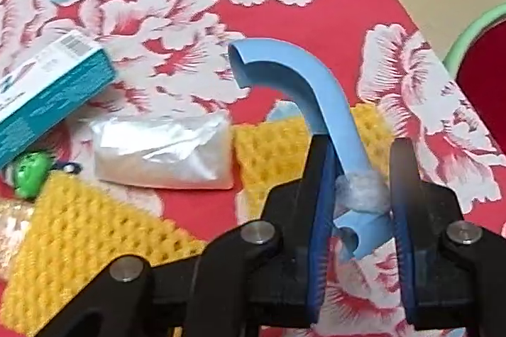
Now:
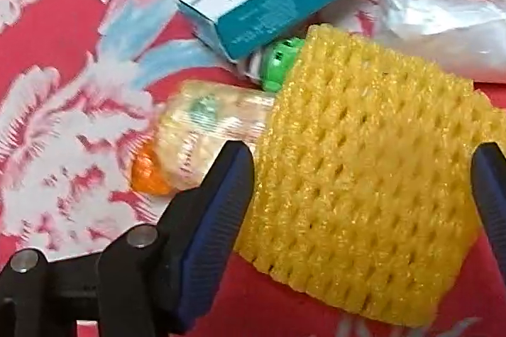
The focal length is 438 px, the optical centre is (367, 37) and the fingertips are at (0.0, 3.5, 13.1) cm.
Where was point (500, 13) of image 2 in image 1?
[188, 133]
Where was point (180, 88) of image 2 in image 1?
out of view
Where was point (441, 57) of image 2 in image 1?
[137, 174]
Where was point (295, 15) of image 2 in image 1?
[32, 134]
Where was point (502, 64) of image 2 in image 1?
[192, 177]
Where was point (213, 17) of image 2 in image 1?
out of view
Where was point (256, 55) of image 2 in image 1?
[8, 167]
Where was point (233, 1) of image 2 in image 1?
out of view
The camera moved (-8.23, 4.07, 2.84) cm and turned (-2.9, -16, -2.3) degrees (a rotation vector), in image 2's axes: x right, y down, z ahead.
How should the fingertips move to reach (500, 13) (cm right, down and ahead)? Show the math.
In image 1: (188, 133)
Lens distortion: too large to triangulate
Depth: about 16.9 cm
Right of the camera: about 5.3 cm
Down from the camera: about -0.9 cm
Offset = (right, down, depth) - fingertips = (5.3, -0.9, 16.9) - (0.0, 3.5, 13.1) = (5.3, -4.4, 3.8) cm
Between the fingers? no
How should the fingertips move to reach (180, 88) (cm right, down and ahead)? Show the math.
In image 1: out of view, so can't triangulate
Depth: about 15.0 cm
Right of the camera: about -6.9 cm
Down from the camera: about 1.9 cm
Offset = (right, down, depth) - fingertips = (-6.9, 1.9, 15.0) - (0.0, 3.5, 13.1) = (-6.9, -1.6, 1.9) cm
Between the fingers? no
